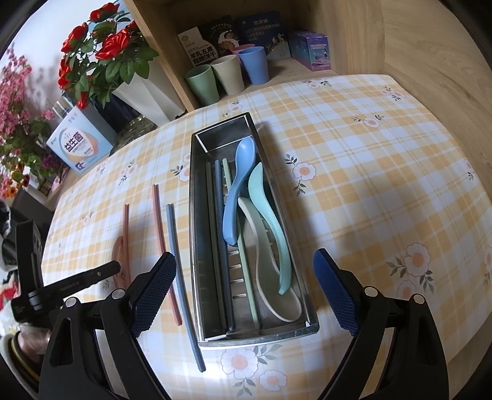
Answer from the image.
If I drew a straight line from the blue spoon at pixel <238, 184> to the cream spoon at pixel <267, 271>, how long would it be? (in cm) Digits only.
10.7
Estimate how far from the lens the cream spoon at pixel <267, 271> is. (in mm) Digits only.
164
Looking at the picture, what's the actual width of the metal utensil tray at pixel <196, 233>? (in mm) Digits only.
96
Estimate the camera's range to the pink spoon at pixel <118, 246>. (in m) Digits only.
0.263
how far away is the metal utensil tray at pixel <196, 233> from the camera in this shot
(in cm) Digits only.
18.6
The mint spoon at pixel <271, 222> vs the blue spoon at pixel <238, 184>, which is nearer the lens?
mint spoon
